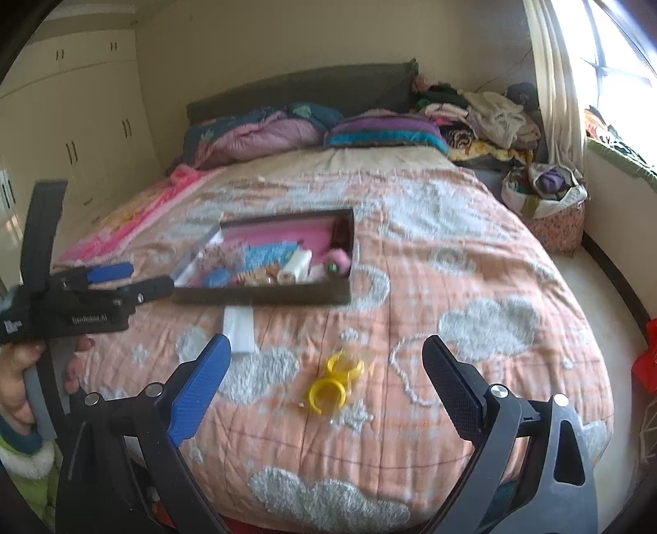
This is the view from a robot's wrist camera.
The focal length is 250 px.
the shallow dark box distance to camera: 30.9 cm
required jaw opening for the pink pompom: 3.7 cm
